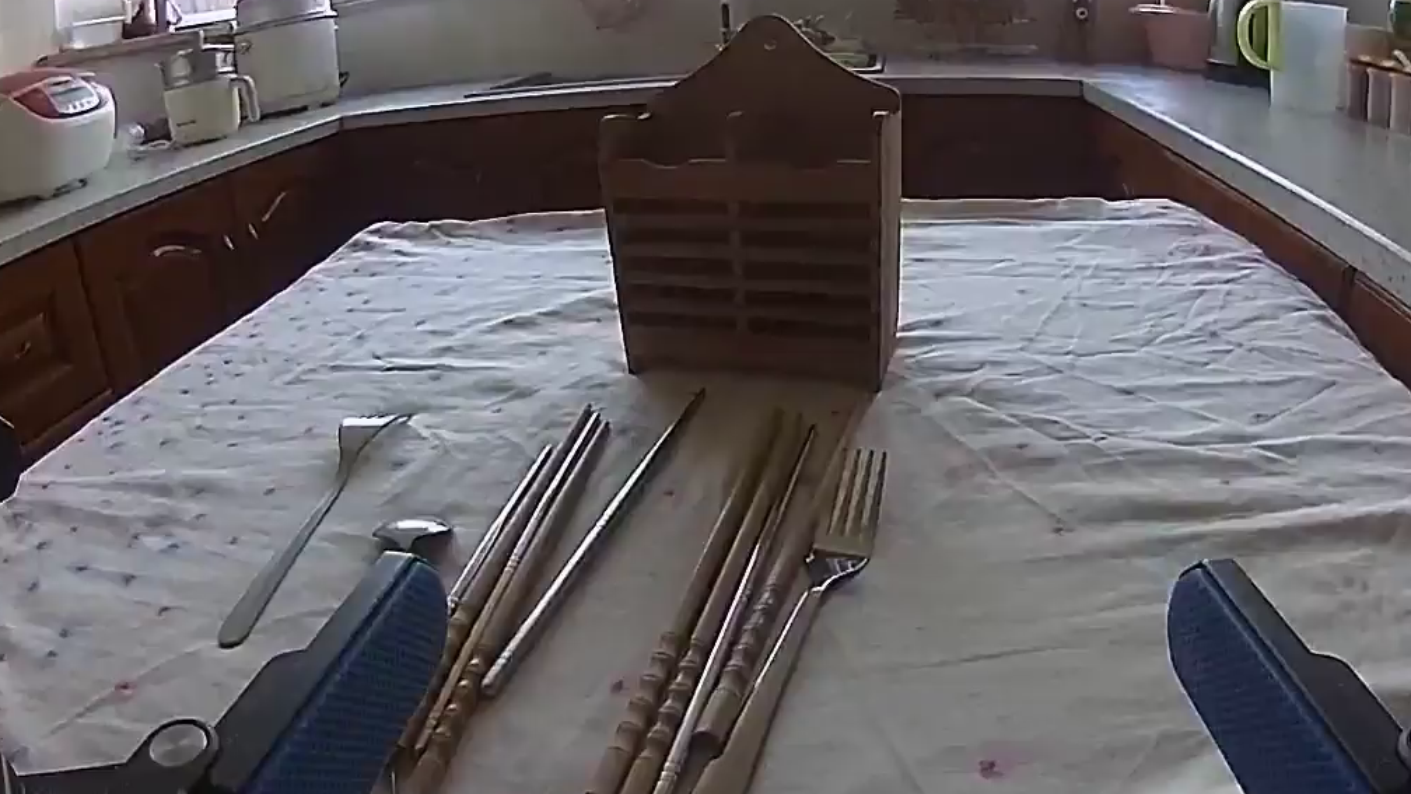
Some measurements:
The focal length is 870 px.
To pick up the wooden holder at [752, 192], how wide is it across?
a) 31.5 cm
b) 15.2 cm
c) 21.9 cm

b

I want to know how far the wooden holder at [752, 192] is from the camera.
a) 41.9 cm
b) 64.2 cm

a

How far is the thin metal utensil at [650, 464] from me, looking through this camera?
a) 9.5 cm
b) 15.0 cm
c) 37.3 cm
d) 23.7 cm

c

